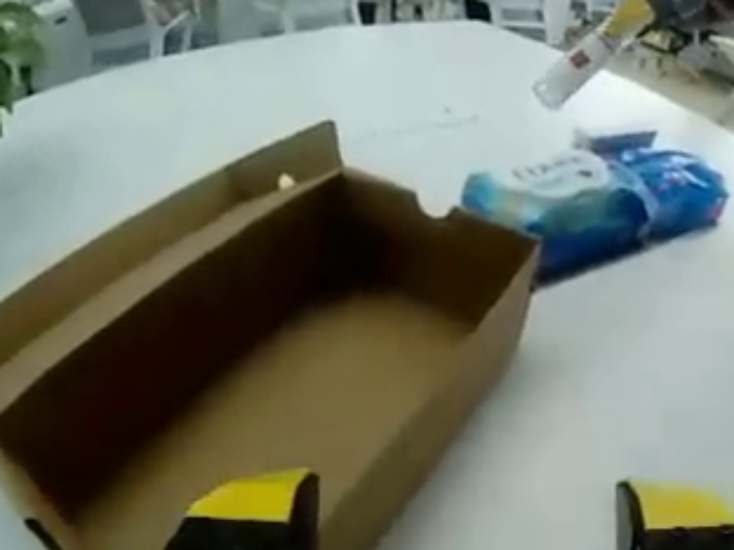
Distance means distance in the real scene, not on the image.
The direct distance between pixel (45,257) and pixel (135,313) works out to 0.261 m.
Looking through the camera, pixel (135,313) is about 0.251 m away.
Of pixel (45,257) and pixel (229,515), the shallower in depth is pixel (229,515).
Depth-wise, pixel (542,292) exceeds pixel (179,548) by 0.293 m.
The distance from the camera to pixel (85,224) is 0.461 m.
